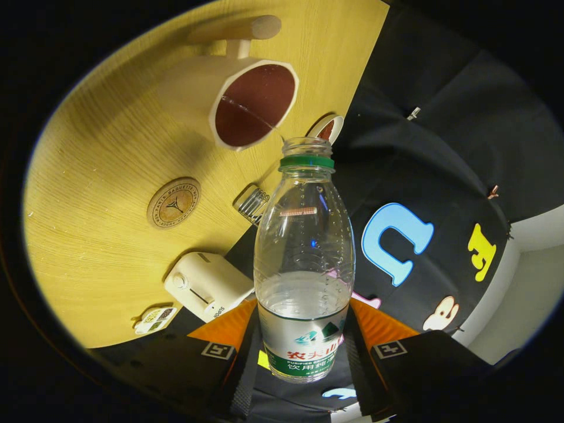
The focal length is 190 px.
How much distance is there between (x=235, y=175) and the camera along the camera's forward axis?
1.171 feet

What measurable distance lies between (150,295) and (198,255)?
173mm

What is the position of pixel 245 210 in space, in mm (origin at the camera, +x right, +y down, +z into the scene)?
(-80, -4, 421)

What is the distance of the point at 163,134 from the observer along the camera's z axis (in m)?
0.173

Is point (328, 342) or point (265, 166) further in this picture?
point (265, 166)

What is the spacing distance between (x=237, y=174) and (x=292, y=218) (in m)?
0.296

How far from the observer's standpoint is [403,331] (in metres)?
0.071

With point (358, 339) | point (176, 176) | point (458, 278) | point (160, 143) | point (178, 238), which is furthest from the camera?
point (458, 278)

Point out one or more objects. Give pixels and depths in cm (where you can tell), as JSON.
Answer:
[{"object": "cup", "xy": [253, 106]}, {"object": "tabletop", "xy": [100, 247]}, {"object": "cork coaster", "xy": [174, 202], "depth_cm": 24.8}, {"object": "small white appliance", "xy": [208, 285], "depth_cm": 32.0}]

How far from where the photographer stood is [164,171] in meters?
0.206

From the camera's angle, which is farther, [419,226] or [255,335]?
[419,226]

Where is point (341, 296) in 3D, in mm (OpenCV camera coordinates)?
(32, 55, 94)

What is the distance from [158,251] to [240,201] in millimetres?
214

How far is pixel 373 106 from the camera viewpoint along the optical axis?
31.15 inches

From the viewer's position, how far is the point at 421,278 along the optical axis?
605mm

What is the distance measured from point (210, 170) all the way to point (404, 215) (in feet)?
2.405

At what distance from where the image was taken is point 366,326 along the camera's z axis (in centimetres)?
8.5

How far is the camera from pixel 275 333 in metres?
0.095
